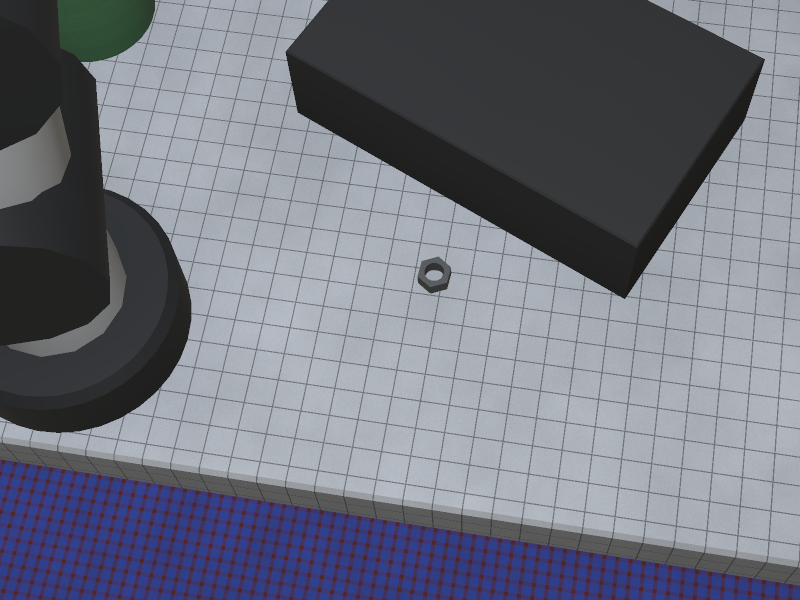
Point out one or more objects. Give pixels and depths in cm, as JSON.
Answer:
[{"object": "box", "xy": [535, 112], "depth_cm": 57.6}]

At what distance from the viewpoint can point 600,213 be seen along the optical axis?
21.88 inches

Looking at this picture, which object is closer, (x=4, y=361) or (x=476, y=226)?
(x=4, y=361)

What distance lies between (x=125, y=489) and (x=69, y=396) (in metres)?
0.992

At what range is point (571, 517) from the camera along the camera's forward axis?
0.556 metres

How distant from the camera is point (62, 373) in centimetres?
55.3

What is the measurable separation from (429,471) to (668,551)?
0.326 feet

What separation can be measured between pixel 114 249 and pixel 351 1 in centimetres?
14.9

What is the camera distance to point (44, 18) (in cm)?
36.3

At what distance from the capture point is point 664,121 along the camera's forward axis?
572 millimetres

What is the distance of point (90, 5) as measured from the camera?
609 mm

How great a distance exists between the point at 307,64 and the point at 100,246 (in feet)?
0.500

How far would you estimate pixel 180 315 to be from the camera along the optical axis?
574mm

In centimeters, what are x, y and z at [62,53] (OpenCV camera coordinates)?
(-11.8, -8.6, 49.5)

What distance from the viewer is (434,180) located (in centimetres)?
61.0

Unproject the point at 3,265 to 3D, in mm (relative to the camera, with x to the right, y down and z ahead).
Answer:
(-129, -11, 458)

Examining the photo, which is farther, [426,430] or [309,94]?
[309,94]
